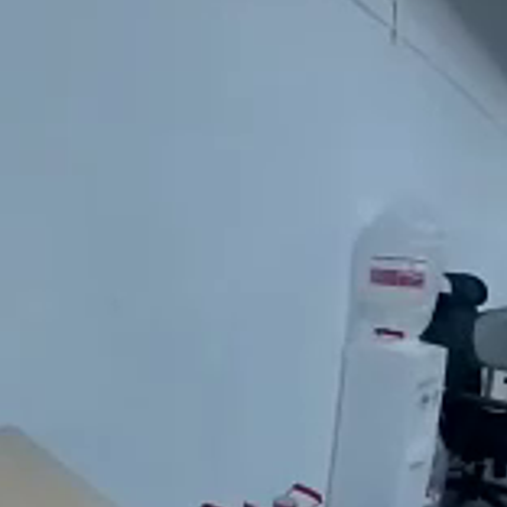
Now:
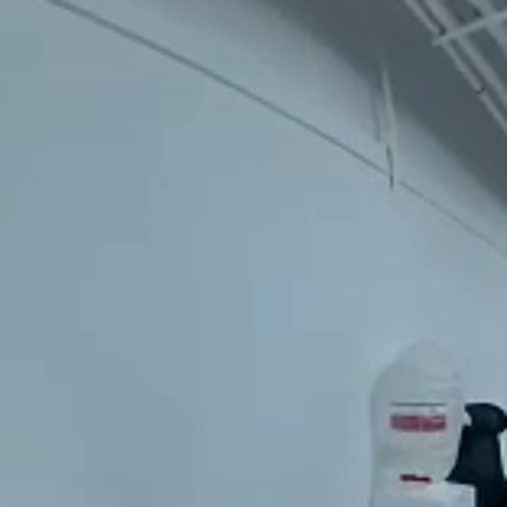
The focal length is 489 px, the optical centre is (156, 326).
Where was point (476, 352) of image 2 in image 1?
[464, 223]
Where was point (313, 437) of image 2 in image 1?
[291, 280]
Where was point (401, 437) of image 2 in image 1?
[379, 291]
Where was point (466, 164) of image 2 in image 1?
[476, 34]
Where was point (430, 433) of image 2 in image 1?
[407, 289]
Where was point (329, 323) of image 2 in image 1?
[315, 169]
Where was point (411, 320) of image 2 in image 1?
[400, 180]
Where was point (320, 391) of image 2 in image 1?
[300, 236]
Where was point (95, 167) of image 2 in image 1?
out of view
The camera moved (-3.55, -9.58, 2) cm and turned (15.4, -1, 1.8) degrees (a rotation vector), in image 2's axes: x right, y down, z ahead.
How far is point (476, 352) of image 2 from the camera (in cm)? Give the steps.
Match in image 1: (464, 223)
Lens distortion: too large to triangulate
Depth ≈ 237.3 cm
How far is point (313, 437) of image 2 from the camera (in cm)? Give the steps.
Match in image 1: (291, 280)
Lens distortion: too large to triangulate
Depth ≈ 142.5 cm
